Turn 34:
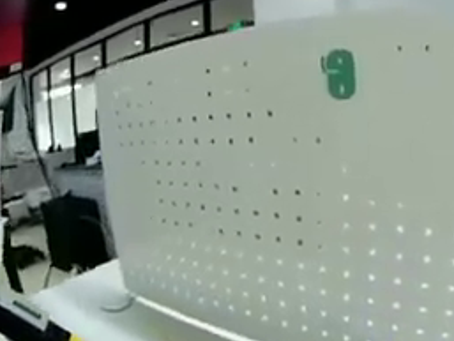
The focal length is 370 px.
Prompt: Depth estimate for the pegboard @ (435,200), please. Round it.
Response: Maybe 27 centimeters.

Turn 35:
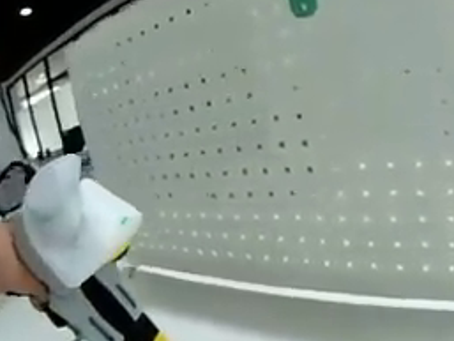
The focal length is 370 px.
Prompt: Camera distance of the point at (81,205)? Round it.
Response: The camera is 21 centimeters from the point at (81,205).

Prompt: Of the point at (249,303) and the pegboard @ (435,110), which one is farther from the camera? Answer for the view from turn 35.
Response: That's the point at (249,303).

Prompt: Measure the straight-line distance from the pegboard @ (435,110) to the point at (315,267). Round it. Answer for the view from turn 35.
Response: Looks like 21 centimeters.

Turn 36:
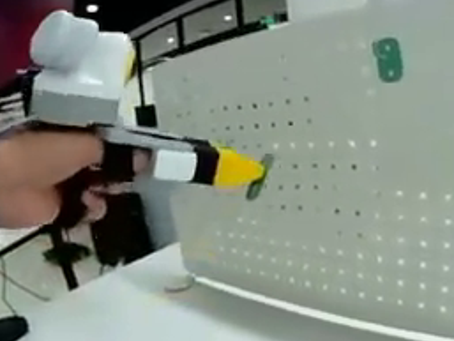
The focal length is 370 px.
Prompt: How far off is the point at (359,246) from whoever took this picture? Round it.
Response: I'd say 39 centimeters.

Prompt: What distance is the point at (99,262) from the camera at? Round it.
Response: The depth is 291 centimeters.

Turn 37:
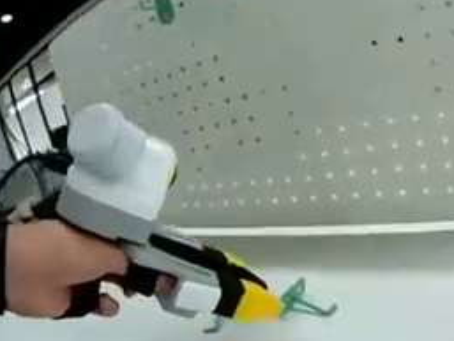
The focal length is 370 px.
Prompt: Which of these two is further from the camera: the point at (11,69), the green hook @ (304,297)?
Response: The point at (11,69), I'd say.

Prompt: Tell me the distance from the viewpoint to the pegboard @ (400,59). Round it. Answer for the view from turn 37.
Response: The depth is 31 centimeters.

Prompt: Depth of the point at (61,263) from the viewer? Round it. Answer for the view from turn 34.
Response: It's 265 centimeters away.

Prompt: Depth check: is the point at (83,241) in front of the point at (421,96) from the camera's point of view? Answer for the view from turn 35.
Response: yes

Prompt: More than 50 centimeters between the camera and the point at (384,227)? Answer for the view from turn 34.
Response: no

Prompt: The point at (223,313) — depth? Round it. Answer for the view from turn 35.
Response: Depth: 42 centimeters.

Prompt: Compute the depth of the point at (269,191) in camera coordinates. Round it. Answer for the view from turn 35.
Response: It's about 38 centimeters away.

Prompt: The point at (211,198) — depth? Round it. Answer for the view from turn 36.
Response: About 56 centimeters from the camera.

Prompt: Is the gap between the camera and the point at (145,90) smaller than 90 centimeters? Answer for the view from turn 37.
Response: yes

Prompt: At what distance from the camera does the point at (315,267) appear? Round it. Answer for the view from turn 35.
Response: Close to 38 centimeters.

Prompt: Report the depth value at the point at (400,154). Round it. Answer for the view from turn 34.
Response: 29 centimeters or so.

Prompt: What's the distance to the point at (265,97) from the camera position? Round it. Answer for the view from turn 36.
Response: Close to 45 centimeters.

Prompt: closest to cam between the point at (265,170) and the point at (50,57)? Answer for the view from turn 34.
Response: The point at (265,170) is the nearer one.

